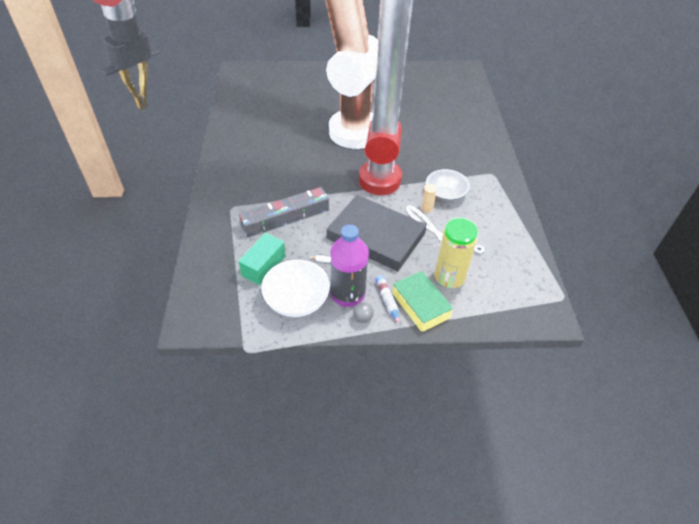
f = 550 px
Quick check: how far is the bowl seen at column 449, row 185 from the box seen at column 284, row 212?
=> Approximately 40.4 cm
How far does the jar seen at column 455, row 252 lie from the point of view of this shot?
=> Approximately 102.6 cm
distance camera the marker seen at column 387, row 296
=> Approximately 107.3 cm
